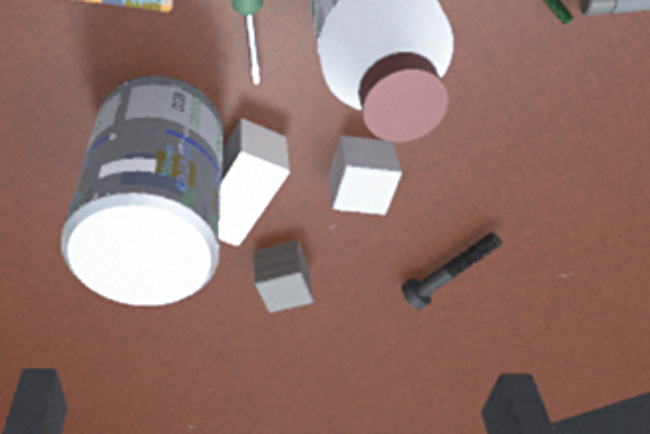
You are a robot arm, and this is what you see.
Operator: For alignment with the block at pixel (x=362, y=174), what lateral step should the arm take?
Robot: Right 0.06 meters.
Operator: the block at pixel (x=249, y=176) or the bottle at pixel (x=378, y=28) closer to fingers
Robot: The bottle.
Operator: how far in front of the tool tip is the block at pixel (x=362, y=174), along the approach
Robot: 0.21 meters.
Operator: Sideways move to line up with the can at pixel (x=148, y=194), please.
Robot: Left 0.05 meters.
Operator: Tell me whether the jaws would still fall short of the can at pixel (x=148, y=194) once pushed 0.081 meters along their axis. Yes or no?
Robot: Yes.
